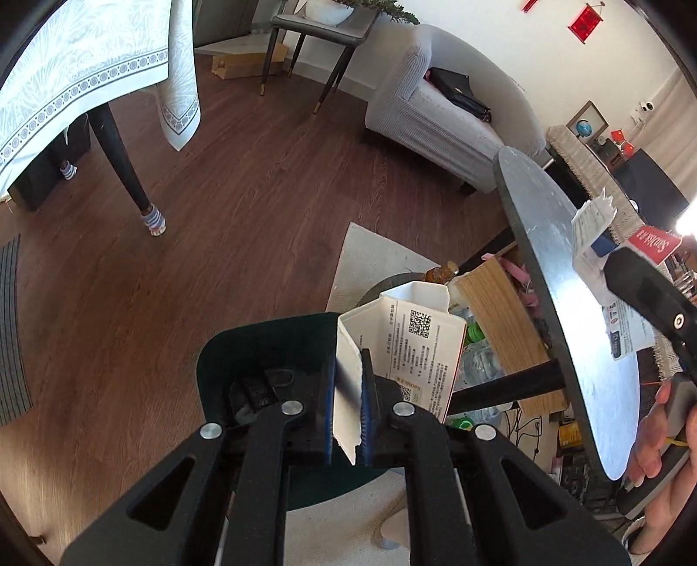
Is the surface at (355, 99) or the surface at (150, 358) the nearer one?
the surface at (150, 358)
In this picture, how far from the camera is the surface at (287, 114)?
~98.4 centimetres
what is distance of the surface at (184, 348) to the camera
~48.5 centimetres
